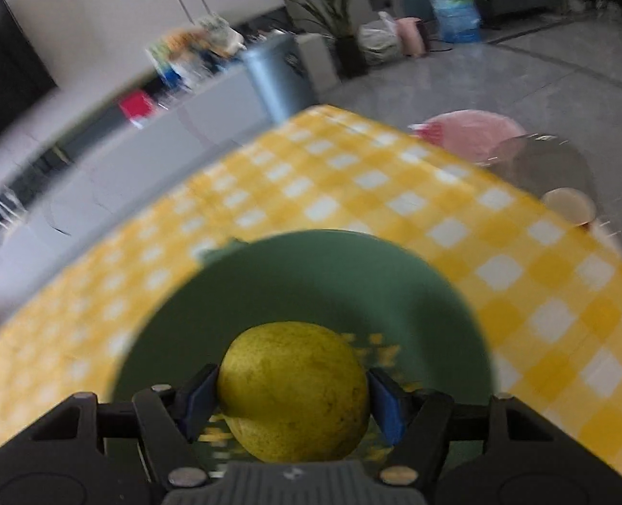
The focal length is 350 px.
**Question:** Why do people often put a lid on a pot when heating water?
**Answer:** A lid keeps the heat in, so the water boils sooner.

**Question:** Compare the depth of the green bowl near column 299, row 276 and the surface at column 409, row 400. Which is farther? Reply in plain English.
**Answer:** Comparing the surface at column 409, row 400 and the green bowl near column 299, row 276, the more distant object is the green bowl near column 299, row 276.

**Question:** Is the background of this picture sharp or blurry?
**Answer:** The background is rather blurry.

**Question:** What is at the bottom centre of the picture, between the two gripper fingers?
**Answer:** It is a round, yellowish-green fruit.

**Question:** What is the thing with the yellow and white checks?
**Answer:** It is a checked tablecloth covering the table.

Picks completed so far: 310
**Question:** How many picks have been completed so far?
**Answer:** 310 picks

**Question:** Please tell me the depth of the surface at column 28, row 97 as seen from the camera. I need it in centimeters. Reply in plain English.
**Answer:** The camera depth at the surface at column 28, row 97 is 116.6 cm.

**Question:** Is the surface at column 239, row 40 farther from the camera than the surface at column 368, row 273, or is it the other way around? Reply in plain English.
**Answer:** Seen from the camera, of the surface at column 239, row 40 and the surface at column 368, row 273 the further one is the surface at column 239, row 40.

